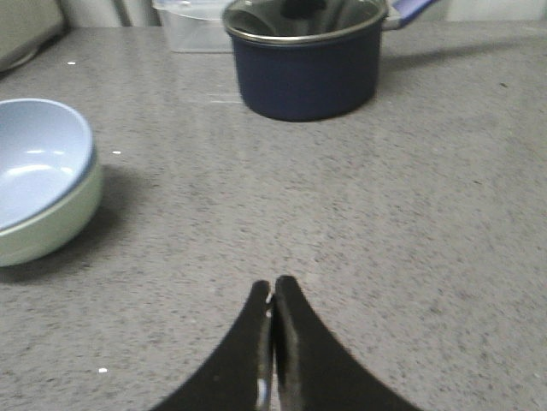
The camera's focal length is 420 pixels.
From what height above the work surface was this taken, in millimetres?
The camera is at 236mm.
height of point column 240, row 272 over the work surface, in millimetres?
Its height is 0mm.
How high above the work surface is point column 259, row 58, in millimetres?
Its height is 68mm.
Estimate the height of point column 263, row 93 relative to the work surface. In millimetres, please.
Its height is 30mm.
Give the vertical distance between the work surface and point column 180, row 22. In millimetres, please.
Its height is 45mm.
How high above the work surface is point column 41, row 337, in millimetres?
It's 0mm up.
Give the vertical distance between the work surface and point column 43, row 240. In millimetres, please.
It's 33mm up.
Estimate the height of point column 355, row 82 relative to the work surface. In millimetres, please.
It's 33mm up.
